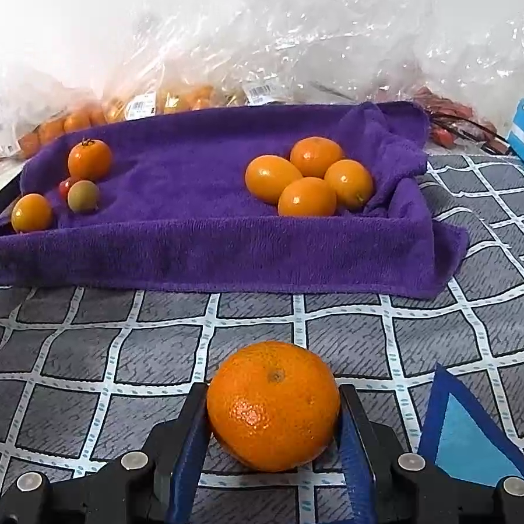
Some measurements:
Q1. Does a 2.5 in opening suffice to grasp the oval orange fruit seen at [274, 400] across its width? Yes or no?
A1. yes

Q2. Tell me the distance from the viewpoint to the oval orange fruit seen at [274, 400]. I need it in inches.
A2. 3.8 in

